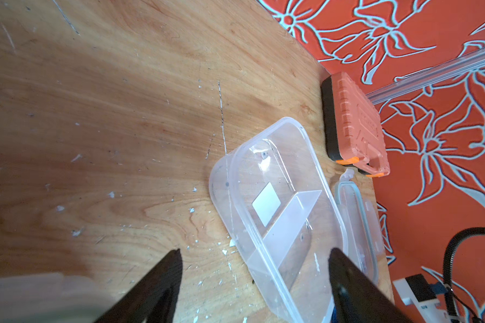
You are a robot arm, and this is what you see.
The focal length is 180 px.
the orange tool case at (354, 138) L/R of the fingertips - right
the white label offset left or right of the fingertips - 2.2 cm right
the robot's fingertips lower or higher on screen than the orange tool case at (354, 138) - lower
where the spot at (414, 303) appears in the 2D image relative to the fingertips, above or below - below
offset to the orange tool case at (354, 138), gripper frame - 20.8 cm right, 5.2 cm down, 28.1 cm forward
